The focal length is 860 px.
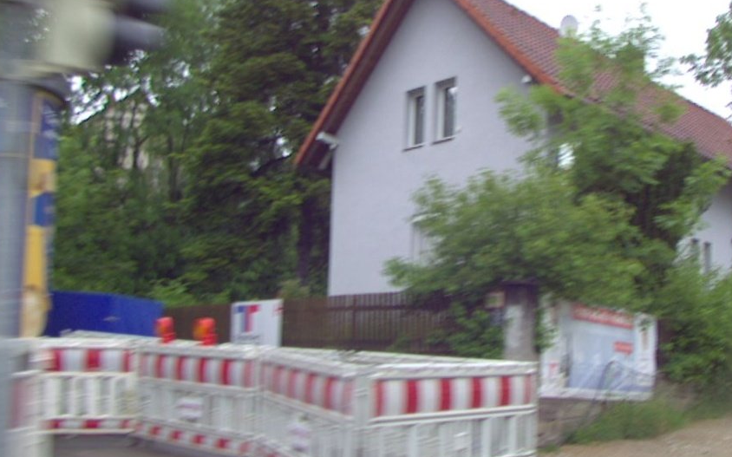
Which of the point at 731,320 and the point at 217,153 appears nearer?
the point at 731,320

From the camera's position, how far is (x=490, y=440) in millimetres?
7231

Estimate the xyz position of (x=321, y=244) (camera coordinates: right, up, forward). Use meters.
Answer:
(-1.14, -0.41, 22.45)

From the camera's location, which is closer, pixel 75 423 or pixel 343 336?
pixel 75 423

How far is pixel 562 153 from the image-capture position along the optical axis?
12.7 meters

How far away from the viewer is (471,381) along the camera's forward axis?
6717mm

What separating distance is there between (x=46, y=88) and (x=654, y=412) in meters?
9.43

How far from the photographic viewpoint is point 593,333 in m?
10.8

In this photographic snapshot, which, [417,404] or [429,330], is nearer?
[417,404]

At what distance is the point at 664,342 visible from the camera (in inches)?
485

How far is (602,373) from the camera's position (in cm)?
1084

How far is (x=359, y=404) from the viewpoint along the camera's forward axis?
585 centimetres

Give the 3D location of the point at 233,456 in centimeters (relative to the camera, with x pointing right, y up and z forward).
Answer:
(-124, -205, 792)

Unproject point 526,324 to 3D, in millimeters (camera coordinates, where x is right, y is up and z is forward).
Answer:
(1818, -1038, 9593)

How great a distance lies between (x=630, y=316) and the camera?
1004cm

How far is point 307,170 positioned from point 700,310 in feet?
31.4

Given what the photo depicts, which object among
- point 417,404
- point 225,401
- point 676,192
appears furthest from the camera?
point 676,192

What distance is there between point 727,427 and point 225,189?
1512cm

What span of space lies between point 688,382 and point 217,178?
517 inches

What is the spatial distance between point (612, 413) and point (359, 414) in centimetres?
608

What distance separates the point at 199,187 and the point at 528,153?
1231cm

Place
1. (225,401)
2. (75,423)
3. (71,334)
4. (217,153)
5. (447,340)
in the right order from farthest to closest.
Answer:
1. (217,153)
2. (71,334)
3. (447,340)
4. (75,423)
5. (225,401)

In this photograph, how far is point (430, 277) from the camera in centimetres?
1007
